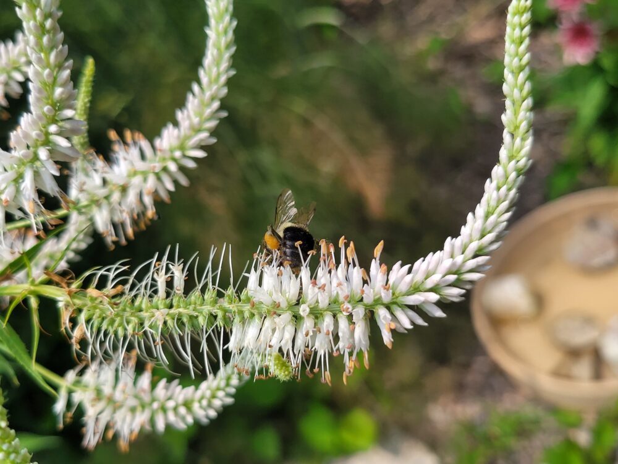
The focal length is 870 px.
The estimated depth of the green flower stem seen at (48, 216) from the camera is 23 centimeters.
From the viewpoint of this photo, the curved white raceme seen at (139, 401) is 25 centimeters away.
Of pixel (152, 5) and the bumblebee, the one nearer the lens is the bumblebee.
